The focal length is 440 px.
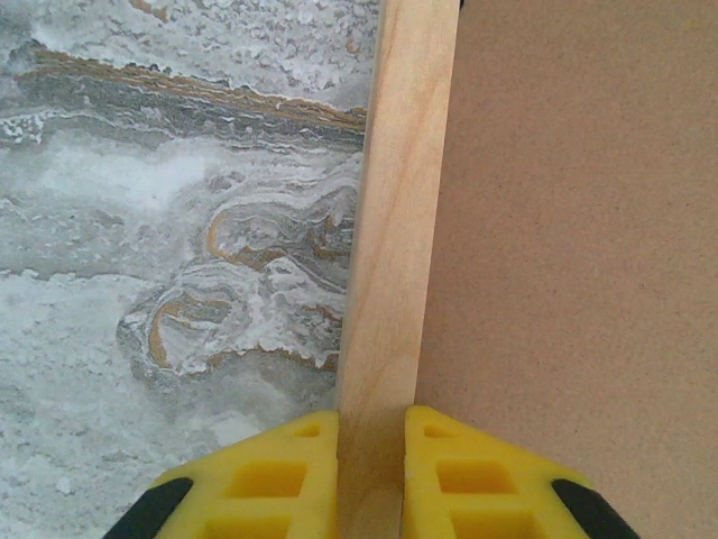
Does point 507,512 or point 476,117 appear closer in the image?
point 507,512

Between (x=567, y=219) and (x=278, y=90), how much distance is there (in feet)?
0.24

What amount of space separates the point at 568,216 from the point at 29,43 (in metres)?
0.12

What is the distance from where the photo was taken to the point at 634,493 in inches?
4.30

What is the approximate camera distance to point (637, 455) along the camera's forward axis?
0.11 m

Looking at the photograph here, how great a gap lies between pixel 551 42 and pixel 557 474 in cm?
9.4

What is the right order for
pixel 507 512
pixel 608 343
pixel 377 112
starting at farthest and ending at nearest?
pixel 608 343, pixel 377 112, pixel 507 512

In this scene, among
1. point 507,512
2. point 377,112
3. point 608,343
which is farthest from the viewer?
point 608,343

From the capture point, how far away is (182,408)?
99 millimetres

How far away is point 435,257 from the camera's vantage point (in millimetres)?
102

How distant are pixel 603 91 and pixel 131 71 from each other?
4.25 inches

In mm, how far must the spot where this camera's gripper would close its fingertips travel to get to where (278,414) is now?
23

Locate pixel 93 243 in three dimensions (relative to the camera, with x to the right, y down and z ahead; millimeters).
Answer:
(-59, -6, 95)

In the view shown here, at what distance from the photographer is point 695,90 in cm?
10.6

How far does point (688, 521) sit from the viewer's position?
0.11m

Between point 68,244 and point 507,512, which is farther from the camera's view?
point 68,244

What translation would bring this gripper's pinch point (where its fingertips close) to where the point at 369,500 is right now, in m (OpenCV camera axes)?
(0.000, 0.011, -0.006)

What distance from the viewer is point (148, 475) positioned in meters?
0.10

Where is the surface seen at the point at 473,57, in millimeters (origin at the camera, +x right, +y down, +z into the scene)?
(25, -49, 101)

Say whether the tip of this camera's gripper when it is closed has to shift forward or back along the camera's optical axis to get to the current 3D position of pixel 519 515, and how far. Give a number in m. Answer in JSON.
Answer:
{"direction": "back", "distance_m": 0.036}

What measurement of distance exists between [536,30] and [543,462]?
9.4cm

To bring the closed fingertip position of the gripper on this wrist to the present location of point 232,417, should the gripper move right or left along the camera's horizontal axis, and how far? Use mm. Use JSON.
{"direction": "left", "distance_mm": 31}

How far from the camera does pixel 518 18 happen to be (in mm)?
102

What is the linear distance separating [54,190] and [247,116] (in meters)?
0.04

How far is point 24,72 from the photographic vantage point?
0.09 meters

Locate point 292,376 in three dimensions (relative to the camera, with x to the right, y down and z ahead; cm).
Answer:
(-1.7, 2.5, 10.2)

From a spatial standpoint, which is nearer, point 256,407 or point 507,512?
point 507,512
